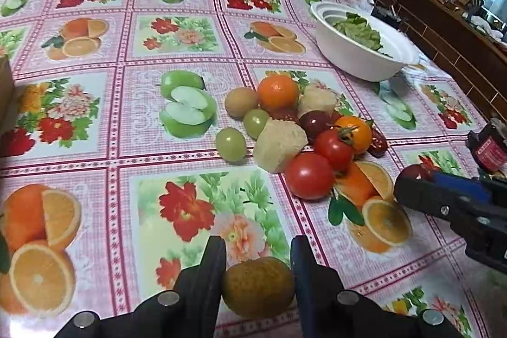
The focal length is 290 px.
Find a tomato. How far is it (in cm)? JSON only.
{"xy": [308, 175], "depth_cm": 18.8}
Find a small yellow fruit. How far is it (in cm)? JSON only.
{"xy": [257, 288], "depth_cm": 9.9}
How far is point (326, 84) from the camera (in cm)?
30.5
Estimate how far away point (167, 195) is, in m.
0.181
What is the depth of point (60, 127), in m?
0.188
